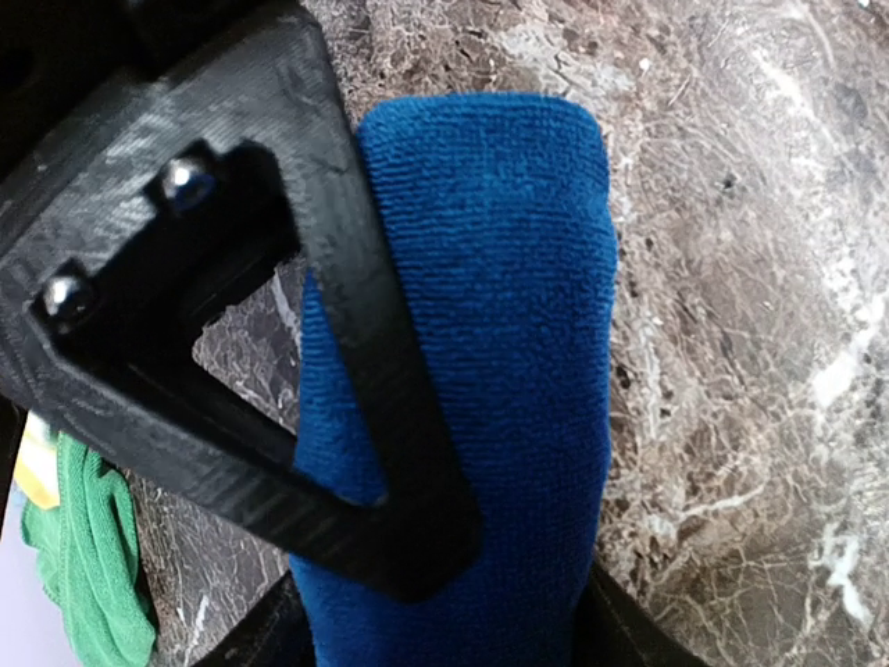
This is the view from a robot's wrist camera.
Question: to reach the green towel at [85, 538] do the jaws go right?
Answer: No.

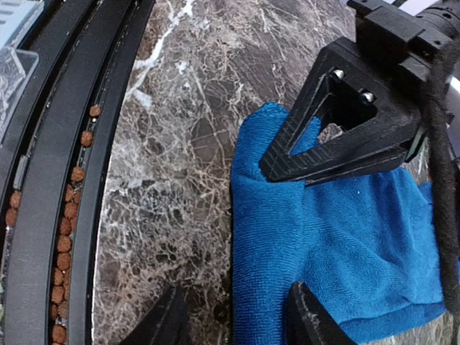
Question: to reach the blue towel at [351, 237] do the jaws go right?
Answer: Yes.

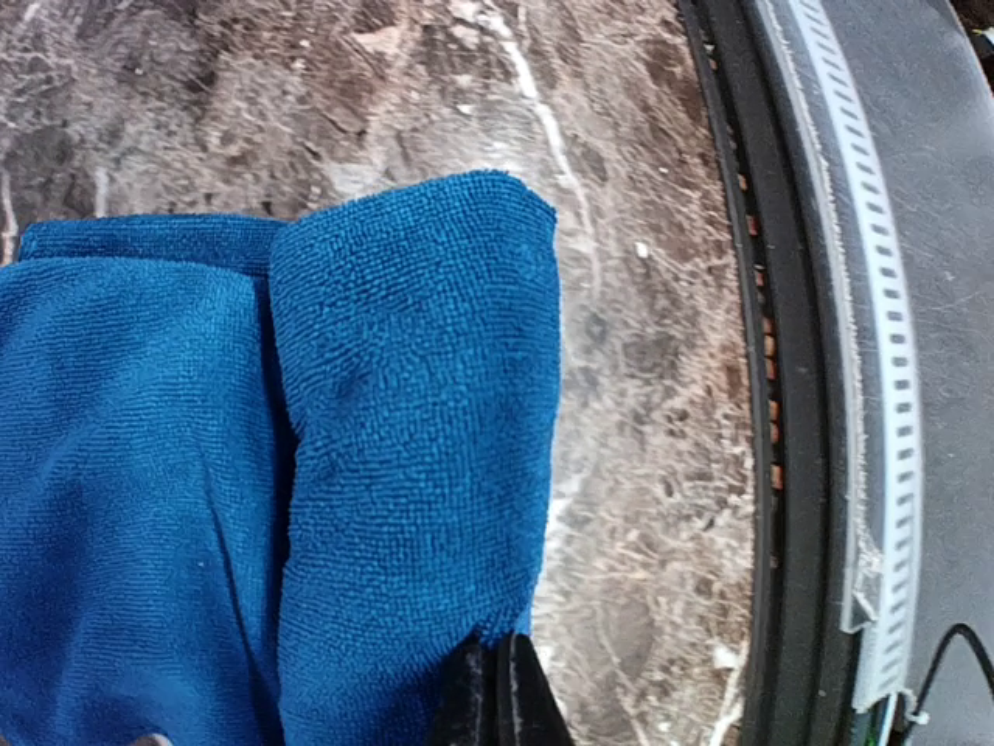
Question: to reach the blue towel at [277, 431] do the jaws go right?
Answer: No.

